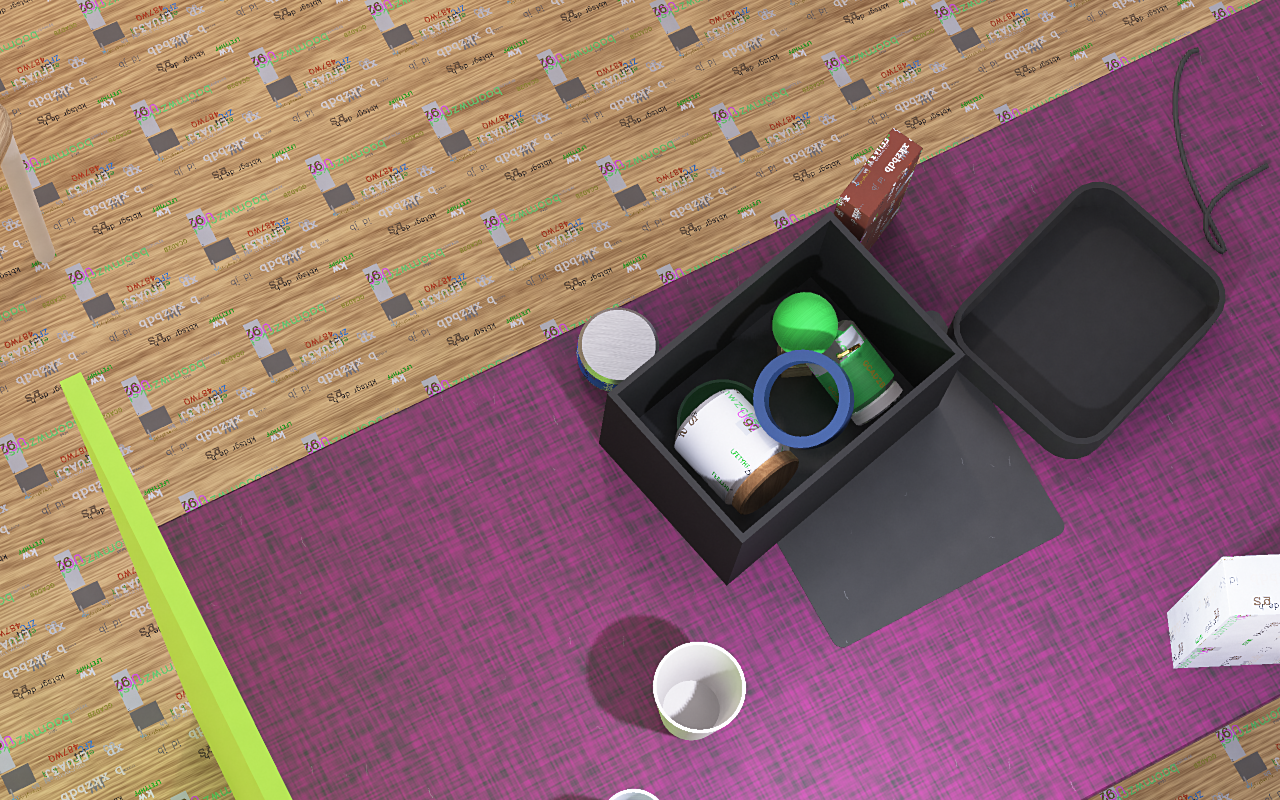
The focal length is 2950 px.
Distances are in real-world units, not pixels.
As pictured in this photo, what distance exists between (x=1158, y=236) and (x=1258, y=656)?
1.512 ft

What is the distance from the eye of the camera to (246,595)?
2994mm

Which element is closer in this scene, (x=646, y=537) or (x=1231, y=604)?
(x=1231, y=604)

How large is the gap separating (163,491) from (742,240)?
871 mm

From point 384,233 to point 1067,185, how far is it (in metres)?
1.217

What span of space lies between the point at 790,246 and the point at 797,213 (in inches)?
46.55

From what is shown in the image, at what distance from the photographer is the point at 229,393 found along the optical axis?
4.007 metres

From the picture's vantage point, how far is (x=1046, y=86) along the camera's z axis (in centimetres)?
422.1

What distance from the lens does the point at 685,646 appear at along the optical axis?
2.897m

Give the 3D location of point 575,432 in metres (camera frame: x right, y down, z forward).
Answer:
(-0.067, 0.034, 3.069)

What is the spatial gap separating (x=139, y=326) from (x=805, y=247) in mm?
1341

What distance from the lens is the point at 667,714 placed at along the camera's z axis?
298.0 cm

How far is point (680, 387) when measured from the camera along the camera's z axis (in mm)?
3086

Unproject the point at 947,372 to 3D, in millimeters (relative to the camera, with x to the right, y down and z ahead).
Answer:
(307, -27, 2949)

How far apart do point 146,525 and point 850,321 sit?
85.5 cm

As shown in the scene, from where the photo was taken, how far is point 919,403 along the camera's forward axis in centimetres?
298.2

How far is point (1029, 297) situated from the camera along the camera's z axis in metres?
3.141

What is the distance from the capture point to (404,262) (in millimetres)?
4080

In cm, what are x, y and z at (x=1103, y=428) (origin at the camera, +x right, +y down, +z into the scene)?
(48.8, 3.0, 310.2)
